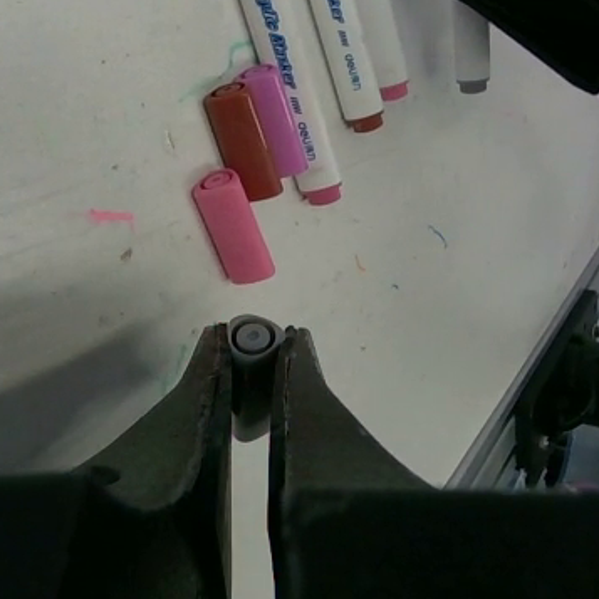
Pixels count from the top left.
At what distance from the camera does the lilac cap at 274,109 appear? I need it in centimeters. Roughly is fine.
About 17 centimeters.
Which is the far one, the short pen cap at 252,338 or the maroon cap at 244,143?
The maroon cap.
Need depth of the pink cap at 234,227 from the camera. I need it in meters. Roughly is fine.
About 0.17 meters.
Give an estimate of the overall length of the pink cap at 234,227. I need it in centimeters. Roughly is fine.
About 3 centimeters.
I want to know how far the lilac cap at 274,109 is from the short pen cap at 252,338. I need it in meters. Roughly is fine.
About 0.07 meters.
